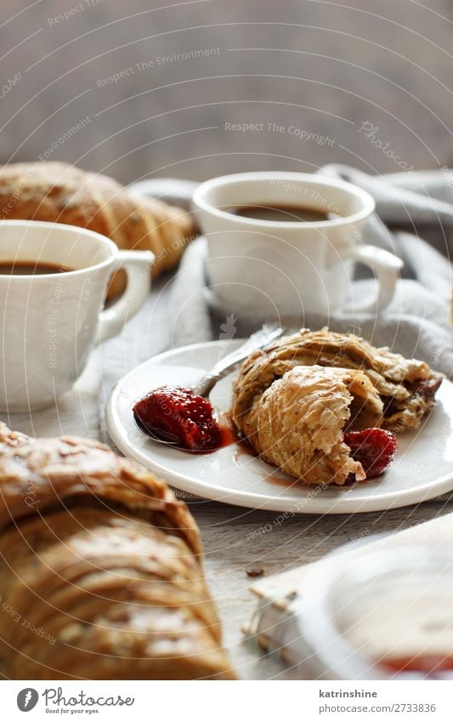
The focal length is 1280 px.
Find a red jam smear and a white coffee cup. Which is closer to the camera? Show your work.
Red jam smear: at (181, 419), depth: about 53.9 cm
White coffee cup: at (290, 247), depth: about 63.3 cm
Depths: 53.9 < 63.3
Closer to the camera: red jam smear
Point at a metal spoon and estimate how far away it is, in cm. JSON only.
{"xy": [221, 372], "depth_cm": 59.3}
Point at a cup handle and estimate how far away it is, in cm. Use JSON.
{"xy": [129, 294], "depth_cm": 64.7}
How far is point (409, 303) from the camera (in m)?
0.688
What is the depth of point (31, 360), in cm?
58.6
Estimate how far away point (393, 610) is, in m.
0.454
